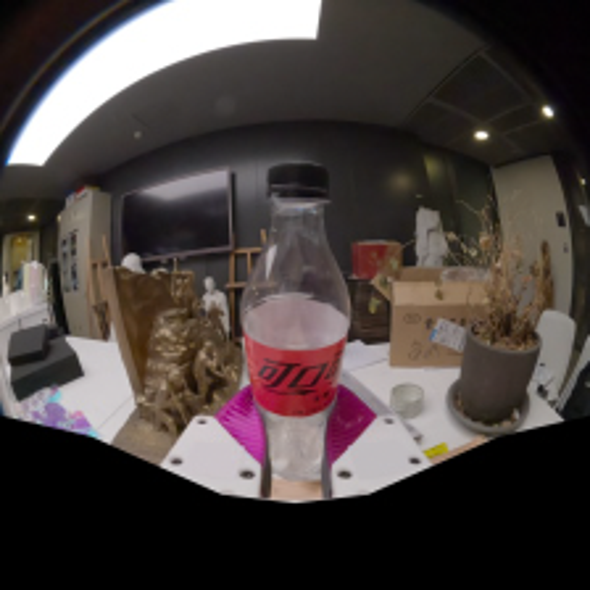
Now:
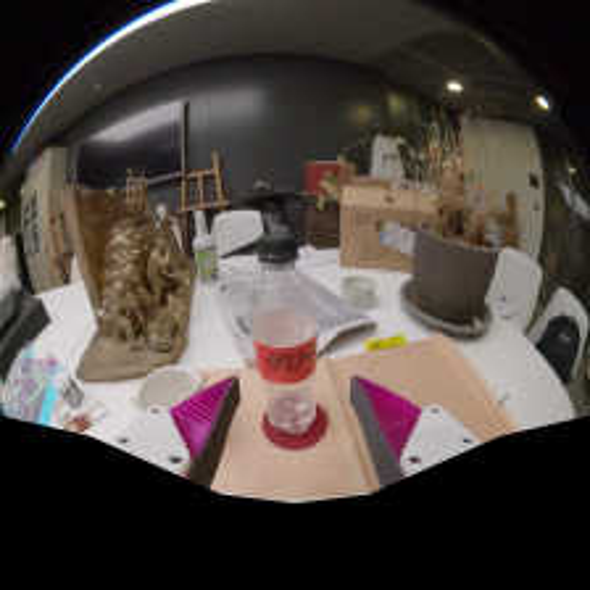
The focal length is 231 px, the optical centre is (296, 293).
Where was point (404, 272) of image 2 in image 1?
[452, 368]
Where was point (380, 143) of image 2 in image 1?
[423, 217]
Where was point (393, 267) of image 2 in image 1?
[442, 363]
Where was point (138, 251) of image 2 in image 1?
[184, 348]
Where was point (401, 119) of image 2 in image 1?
[438, 183]
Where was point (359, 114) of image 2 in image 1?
[399, 183]
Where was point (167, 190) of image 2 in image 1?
[215, 263]
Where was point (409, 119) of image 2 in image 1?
[446, 184]
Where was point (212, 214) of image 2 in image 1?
[260, 294]
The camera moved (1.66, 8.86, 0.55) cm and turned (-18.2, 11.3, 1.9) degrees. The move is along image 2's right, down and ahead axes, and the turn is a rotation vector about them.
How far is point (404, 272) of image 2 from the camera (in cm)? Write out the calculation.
In image 1: (452, 368)
Lens distortion: too large to triangulate
Depth ≈ 72.5 cm
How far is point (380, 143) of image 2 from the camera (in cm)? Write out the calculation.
In image 1: (423, 217)
Lens distortion: too large to triangulate
Depth ≈ 172.5 cm
